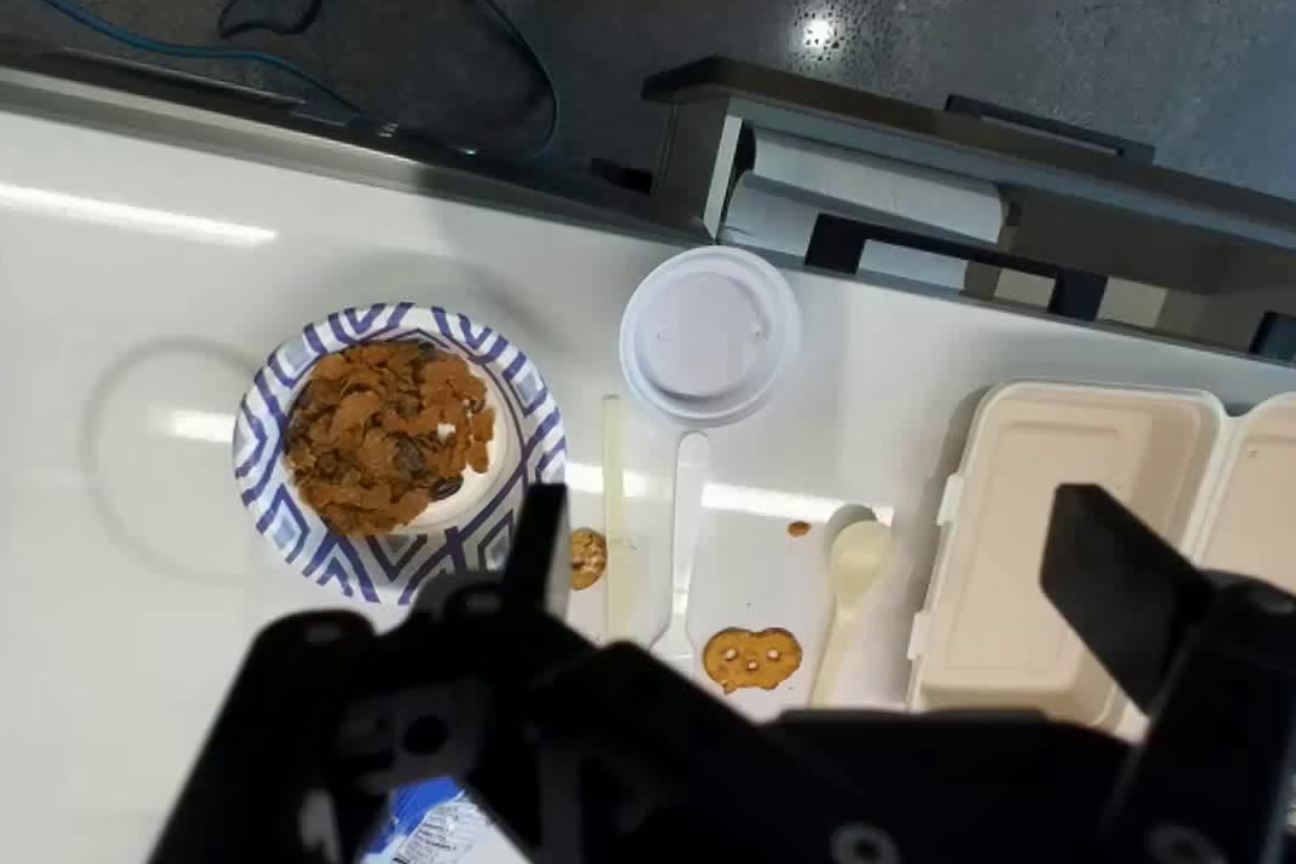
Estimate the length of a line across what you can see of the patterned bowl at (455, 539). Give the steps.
Physical size ~ 14.8 cm
Edge pixels: (302, 576), (480, 325)
Apparent size = sqrt((480 - 302)**2 + (576 - 325)**2) = 308 px
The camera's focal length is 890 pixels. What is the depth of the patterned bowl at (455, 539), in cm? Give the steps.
Depth = focal length * physical size / apparent size = 890 * 14.8 / 308 = 42.8 cm
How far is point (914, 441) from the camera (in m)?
0.498
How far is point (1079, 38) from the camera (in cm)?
128.0
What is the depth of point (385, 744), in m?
0.110
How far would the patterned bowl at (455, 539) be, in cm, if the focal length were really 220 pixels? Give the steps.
Depth = focal length * physical size / apparent size = 220 * 14.8 / 308 = 10.6 cm
